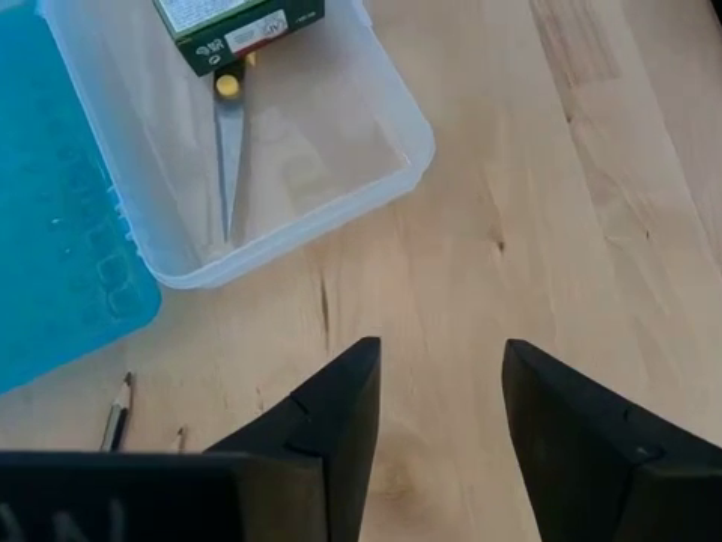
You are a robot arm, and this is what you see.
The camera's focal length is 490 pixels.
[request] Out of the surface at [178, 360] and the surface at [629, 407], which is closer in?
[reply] The surface at [629, 407].
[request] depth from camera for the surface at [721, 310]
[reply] 211 millimeters.
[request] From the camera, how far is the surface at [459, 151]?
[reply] 240 millimeters.
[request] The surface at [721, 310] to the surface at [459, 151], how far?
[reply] 144 millimeters.
